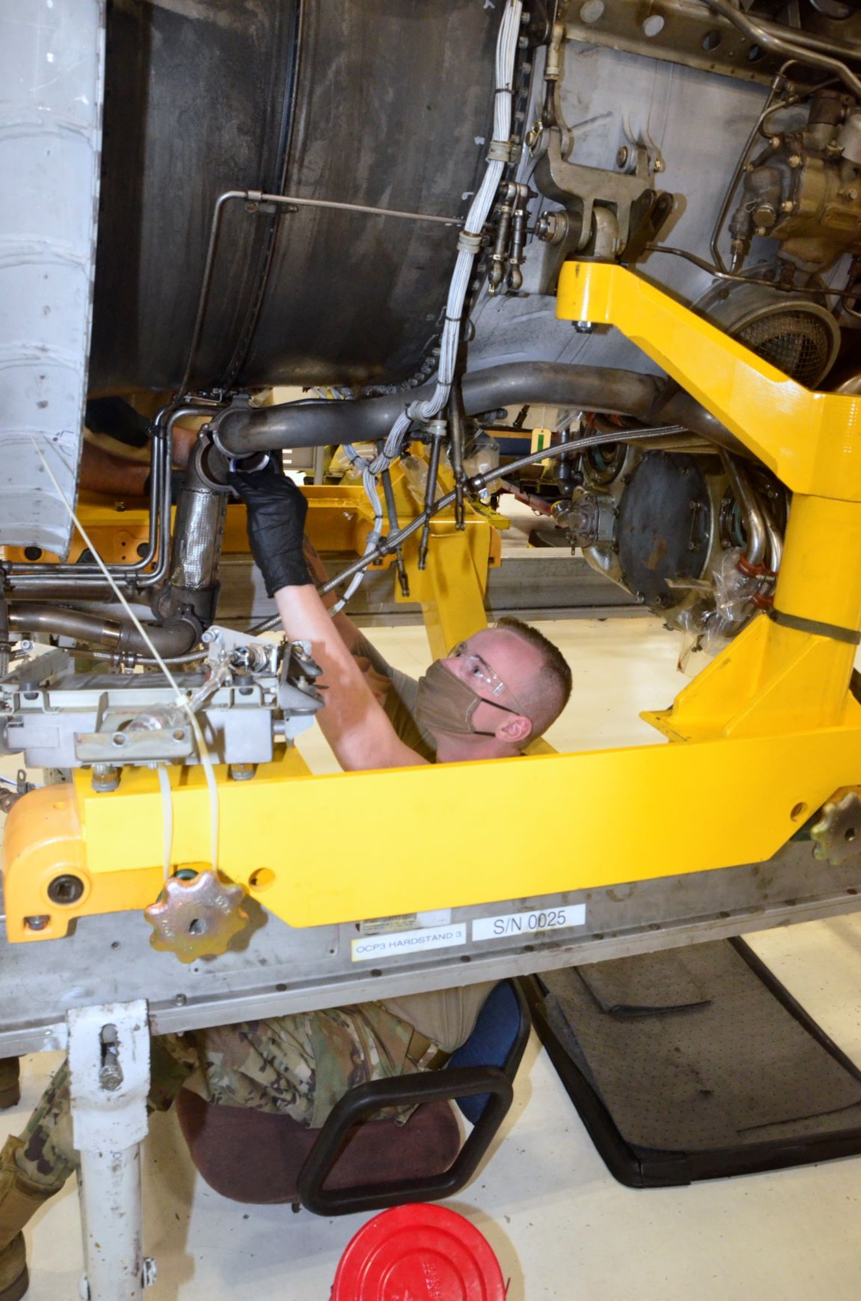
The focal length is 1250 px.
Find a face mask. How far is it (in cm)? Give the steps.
Pixel: (449, 702)
Edges: (419, 683), (494, 734)
Apparent size = sqrt((494 - 419)**2 + (734 - 683)**2) = 91 px
Physical size ~ 12.8 cm
Depth = focal length * physical size / apparent size = 1250 * 12.8 / 91 = 175.8 cm
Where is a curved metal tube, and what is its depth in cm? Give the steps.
Pixel: (476, 401)
Edges: (211, 424), (718, 420)
Apparent size = sqrt((718 - 211)**2 + (424 - 420)**2) = 507 px
Physical size ~ 67.2 cm
Depth = focal length * physical size / apparent size = 1250 * 67.2 / 507 = 165.7 cm
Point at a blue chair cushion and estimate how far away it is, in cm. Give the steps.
Pixel: (489, 1042)
Edges: (464, 1115), (508, 981)
Apparent size = sqrt((508 - 464)**2 + (1115 - 981)**2) = 141 px
Physical size ~ 19.3 cm
Depth = focal length * physical size / apparent size = 1250 * 19.3 / 141 = 171.1 cm
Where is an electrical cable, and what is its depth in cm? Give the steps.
Pixel: (475, 486)
Edges: (248, 631), (681, 424)
Apparent size = sqrt((681 - 248)**2 + (631 - 424)**2) = 480 px
Physical size ~ 68.0 cm
Depth = focal length * physical size / apparent size = 1250 * 68.0 / 480 = 177.1 cm
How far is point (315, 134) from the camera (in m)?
1.458
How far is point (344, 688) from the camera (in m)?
1.749
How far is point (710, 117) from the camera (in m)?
1.589
